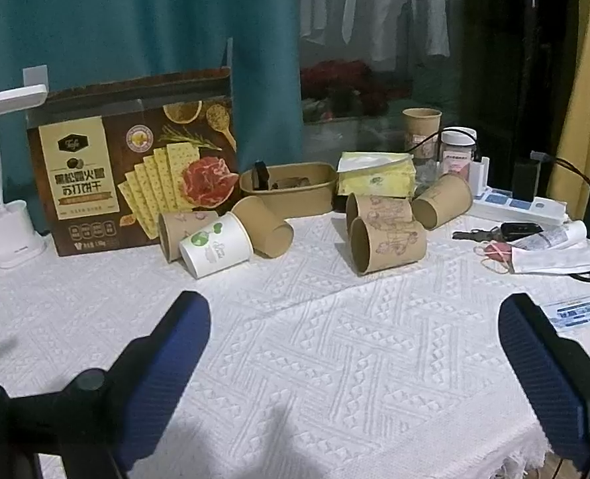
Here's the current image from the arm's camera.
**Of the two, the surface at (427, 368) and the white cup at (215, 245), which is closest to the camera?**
the surface at (427, 368)

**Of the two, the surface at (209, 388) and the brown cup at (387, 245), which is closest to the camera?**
the surface at (209, 388)

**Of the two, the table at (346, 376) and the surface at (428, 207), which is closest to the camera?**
the table at (346, 376)

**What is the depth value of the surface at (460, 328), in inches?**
16.3 inches

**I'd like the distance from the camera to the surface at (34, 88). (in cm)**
44.0 centimeters

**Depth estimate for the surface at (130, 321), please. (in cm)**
47.0 centimeters

